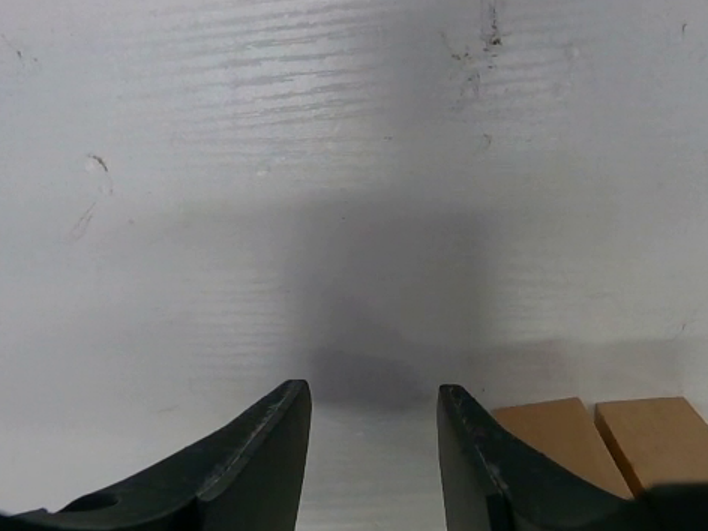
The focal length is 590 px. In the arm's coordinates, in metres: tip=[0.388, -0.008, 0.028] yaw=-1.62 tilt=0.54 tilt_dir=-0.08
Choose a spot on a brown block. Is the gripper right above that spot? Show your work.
Brown block: pixel (558, 428)
Going straight down, the gripper lands at: (373, 377)
Error right in the picture ≈ 0.046 m
Error up in the picture ≈ -0.007 m
Picture right, in the arm's axes = (cos(yaw), sin(yaw)) = (cos(-1.62), sin(-1.62)) = (-0.049, -0.999)
Picture up, in the arm's axes = (-sin(yaw), cos(yaw)) = (0.999, -0.049)
Move = error right × picture right + error up × picture up = 0.046 × (-0.049, -0.999) + (-0.007) × (0.999, -0.049) = (-0.009, -0.046) m
Goal = tip + move = (0.388, -0.008) + (-0.009, -0.046) = (0.379, -0.054) m
Length of the move = √((-0.009)² + (-0.046)²) = 0.047 m
Lined up (within 0.02 m)? 0.047 ≥ 0.02, so no
